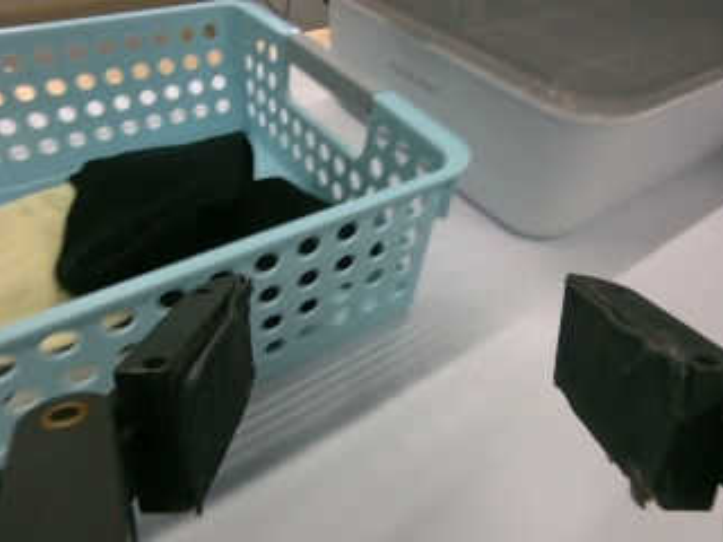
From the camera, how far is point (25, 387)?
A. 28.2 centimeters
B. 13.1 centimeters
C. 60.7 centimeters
B
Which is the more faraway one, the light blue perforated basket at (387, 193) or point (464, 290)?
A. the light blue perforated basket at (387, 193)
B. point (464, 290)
B
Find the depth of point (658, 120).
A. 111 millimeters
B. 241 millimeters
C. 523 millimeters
B
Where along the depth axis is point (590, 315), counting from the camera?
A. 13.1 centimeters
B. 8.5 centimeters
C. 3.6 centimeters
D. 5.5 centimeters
B
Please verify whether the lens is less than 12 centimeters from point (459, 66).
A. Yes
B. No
B
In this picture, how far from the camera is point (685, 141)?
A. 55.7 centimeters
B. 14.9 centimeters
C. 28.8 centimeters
C
